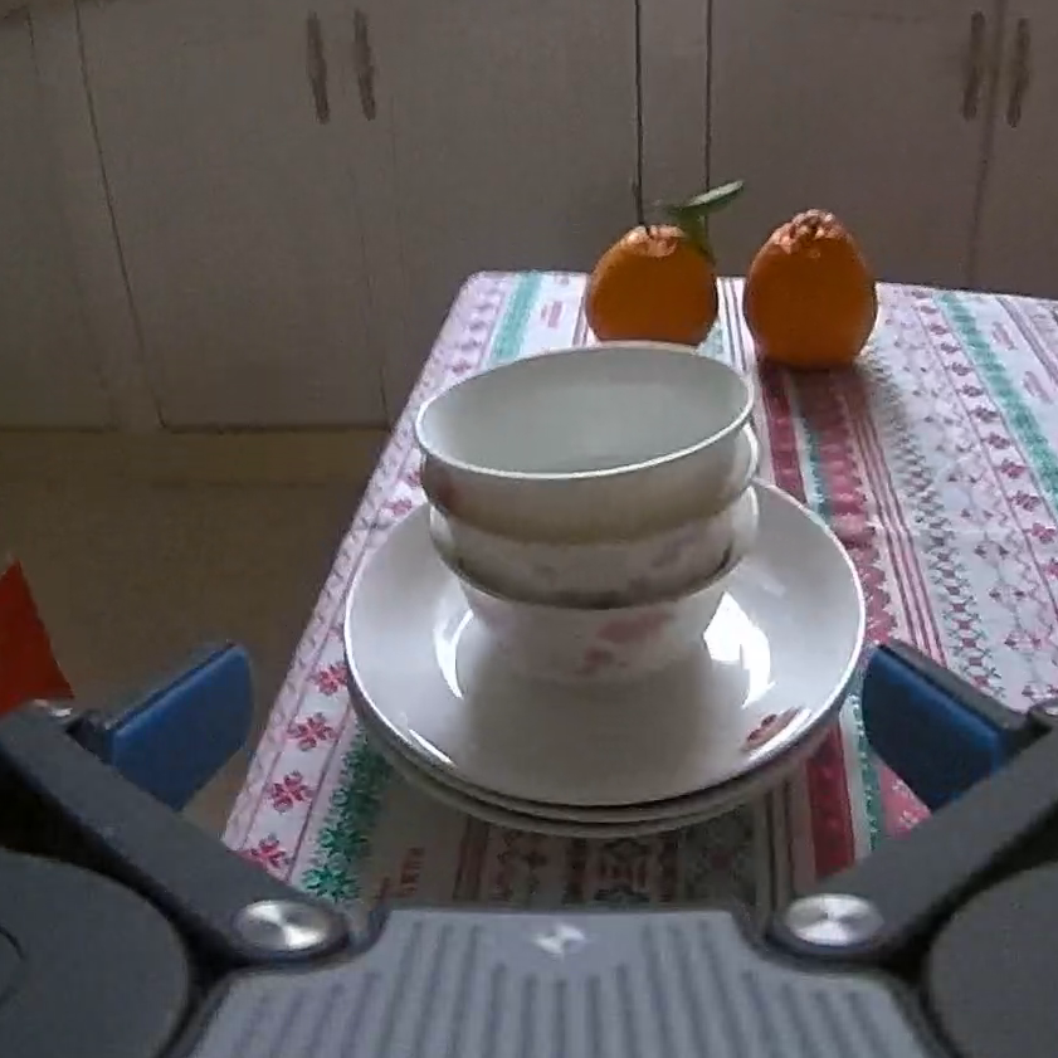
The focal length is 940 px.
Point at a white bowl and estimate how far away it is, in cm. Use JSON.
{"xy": [620, 425], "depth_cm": 33.0}
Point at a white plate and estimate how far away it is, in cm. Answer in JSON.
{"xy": [774, 658], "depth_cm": 32.6}
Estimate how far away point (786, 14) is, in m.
1.040
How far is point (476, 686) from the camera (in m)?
0.324
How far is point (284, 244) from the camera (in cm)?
122.3
